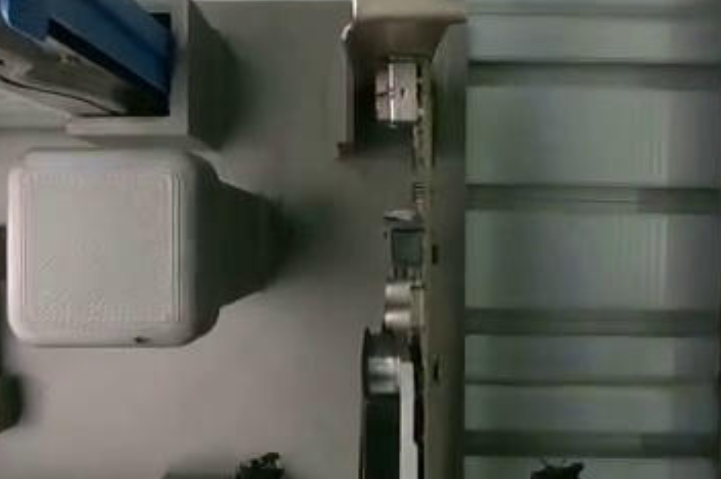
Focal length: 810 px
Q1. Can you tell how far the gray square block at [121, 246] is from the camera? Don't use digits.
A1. eleven centimetres

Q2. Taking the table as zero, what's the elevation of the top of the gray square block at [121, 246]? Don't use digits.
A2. fourteen centimetres

